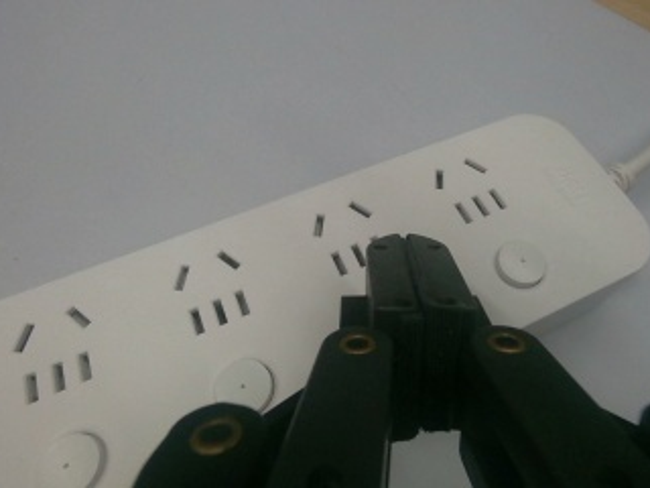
Query: If I crop a thin strip at a time from the left side, which of the strip or the round button at 518,263 stays in the picture longer?
Result: the round button
Query: Would a block dropped immediately to the image-right of the strip crowd the space between the strip and the round button at 518,263?
Result: yes
